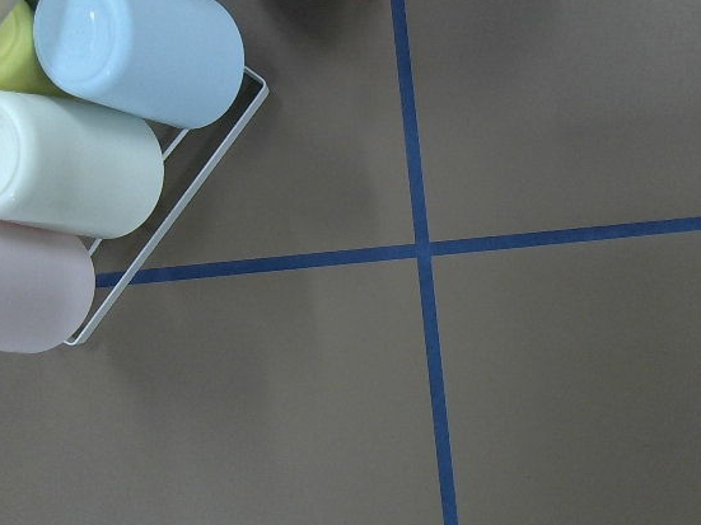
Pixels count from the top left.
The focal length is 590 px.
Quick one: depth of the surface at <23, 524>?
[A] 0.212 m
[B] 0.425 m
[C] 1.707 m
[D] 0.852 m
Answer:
B
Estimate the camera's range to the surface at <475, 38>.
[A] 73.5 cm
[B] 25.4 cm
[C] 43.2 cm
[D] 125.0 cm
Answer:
C
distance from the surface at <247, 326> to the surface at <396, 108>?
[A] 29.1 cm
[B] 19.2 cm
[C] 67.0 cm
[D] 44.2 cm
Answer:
B
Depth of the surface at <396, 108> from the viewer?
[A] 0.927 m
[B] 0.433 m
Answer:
B
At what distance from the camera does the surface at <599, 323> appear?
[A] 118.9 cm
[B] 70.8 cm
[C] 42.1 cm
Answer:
C
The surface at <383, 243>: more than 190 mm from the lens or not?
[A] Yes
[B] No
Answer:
A
